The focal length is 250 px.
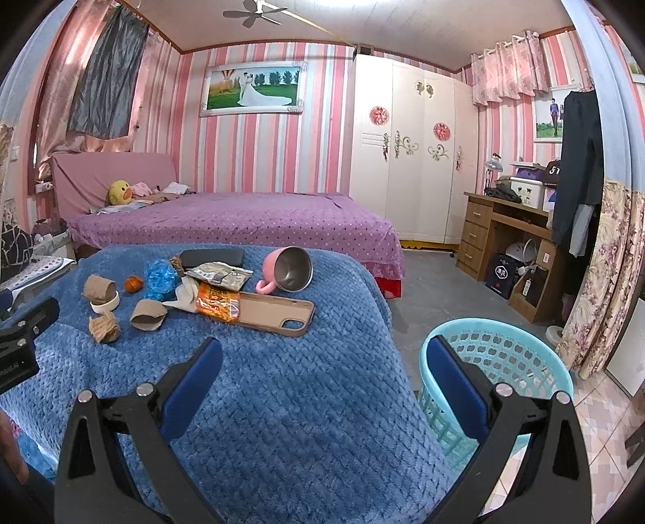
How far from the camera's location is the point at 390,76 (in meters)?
2.020

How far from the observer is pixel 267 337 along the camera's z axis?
304 millimetres

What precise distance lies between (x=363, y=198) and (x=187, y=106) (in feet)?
8.511

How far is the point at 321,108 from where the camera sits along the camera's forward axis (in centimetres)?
261.9

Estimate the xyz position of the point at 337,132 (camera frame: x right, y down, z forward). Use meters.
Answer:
(0.175, -1.626, 2.744)

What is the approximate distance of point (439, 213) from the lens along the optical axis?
2.554m

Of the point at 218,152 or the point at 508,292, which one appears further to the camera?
the point at 218,152

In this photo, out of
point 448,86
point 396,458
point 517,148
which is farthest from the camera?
point 448,86

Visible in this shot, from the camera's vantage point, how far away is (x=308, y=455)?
158 millimetres

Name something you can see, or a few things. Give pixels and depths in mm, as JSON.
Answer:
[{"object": "turquoise basket", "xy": [520, 343], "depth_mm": 306}]

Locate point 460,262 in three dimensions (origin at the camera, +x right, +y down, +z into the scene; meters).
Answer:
(1.330, -0.026, 2.143)

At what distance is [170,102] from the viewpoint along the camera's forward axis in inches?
90.33

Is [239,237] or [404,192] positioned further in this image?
[404,192]

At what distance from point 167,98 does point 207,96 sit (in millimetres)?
568

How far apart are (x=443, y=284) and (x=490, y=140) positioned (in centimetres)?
191.8

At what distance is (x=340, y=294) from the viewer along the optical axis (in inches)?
16.04

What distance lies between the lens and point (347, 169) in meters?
2.549

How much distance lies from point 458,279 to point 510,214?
0.722m
